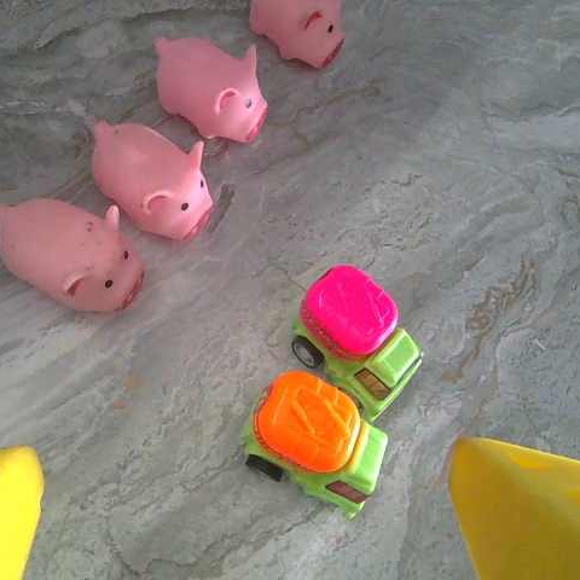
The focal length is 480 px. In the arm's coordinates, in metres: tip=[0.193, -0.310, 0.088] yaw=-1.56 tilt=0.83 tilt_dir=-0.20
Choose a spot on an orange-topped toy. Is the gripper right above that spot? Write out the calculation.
Orange-topped toy: pixel (306, 429)
Where the gripper would land: (194, 468)
Error right in the picture: about 0.026 m
Error up in the picture: about 0.011 m
Picture right, in the arm's axes = (cos(yaw), sin(yaw)) = (cos(-1.56), sin(-1.56)) = (0.011, -1.000)
Picture up, in the arm's axes = (-sin(yaw), cos(yaw)) = (1.000, 0.011)
Move = error right * picture right + error up * picture up = 0.026 * (0.011, -1.000) + 0.011 * (1.000, 0.011) = (0.011, -0.026) m
Goal = tip + move = (0.193, -0.310) + (0.011, -0.026) = (0.204, -0.336) m
Length of the move = sqrt(0.011^2 + (-0.026)^2) = 0.028 m
Lined up (within 0.02 m)? 0.028 >= 0.02, so no
